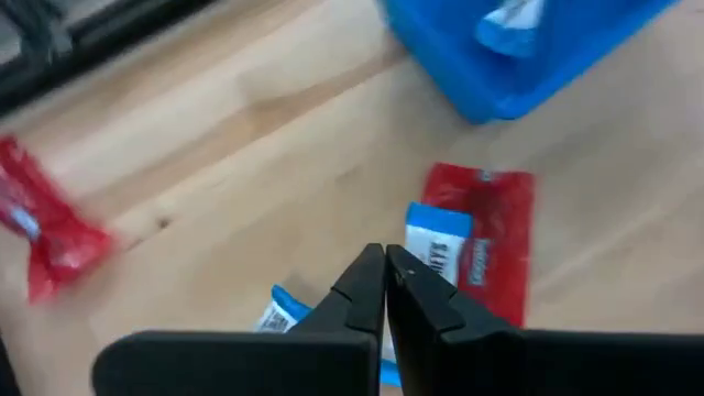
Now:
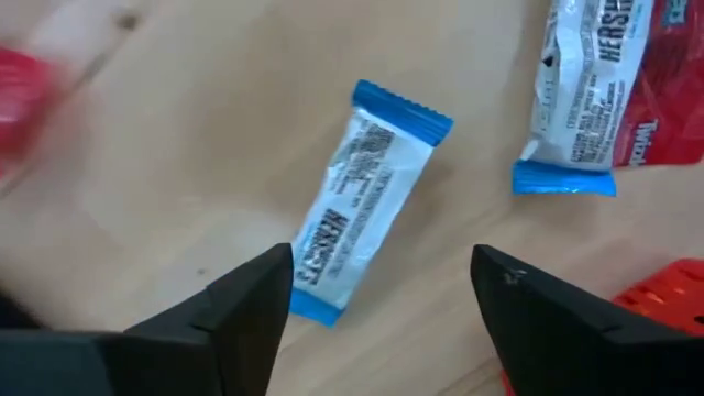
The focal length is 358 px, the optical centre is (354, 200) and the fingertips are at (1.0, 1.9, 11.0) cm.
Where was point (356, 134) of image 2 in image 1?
[268, 317]
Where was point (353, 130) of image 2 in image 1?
[267, 313]
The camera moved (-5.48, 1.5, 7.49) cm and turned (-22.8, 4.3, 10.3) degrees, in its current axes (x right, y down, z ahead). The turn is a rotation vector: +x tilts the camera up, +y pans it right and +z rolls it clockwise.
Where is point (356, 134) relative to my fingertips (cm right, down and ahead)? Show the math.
In image 1: (268, 317)
Lens distortion: small
Corrected for the turn = (268, 317) rotated by (22.8, -4.3, -10.3) degrees = (253, 187)
Shift in x = 253 - 356 = -103 px
Pixels from centre = 253 - 354 = -101 px
Depth = (focal length · move right - pixels from centre · move ahead) / shift = (358 · (-5.48) - (-101) · 7.49) / (-103) = (-1961.84 - (-756.49)) / (-103) = -1205.35 / (-103) = 11.7 cm
Right of the camera = (x - centre x) · depth / focal length = (356 - 354) · 11.7 / 358 = 0.1 cm
Down from the camera = (y - centre y) · depth / focal length = (134 - 200) · 11.7 / 358 = -2.2 cm
Offset = (right, down, depth) - fingertips = (0.1, -2.2, 11.7) - (1.0, 1.9, 11.0) = (-0.9, -4.1, 0.7) cm
Between the fingers? no
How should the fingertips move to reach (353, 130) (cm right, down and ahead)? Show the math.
In image 1: (267, 313)
Lens distortion: small
Corrected for the turn = (267, 313) rotated by (22.8, -4.3, -10.3) degrees = (251, 184)
Shift in x = 251 - 353 = -102 px
Pixels from centre = 251 - 354 = -103 px
Depth = (focal length · move right - pixels from centre · move ahead) / shift = (358 · (-5.48) - (-103) · 7.49) / (-102) = (-1961.84 - (-771.47)) / (-102) = -1190.37 / (-102) = 11.7 cm
Right of the camera = (x - centre x) · depth / focal length = (353 - 354) · 11.7 / 358 = 0.0 cm
Down from the camera = (y - centre y) · depth / focal length = (130 - 200) · 11.7 / 358 = -2.3 cm
Offset = (right, down, depth) - fingertips = (0.0, -2.3, 11.7) - (1.0, 1.9, 11.0) = (-1.0, -4.2, 0.7) cm
Between the fingers? no
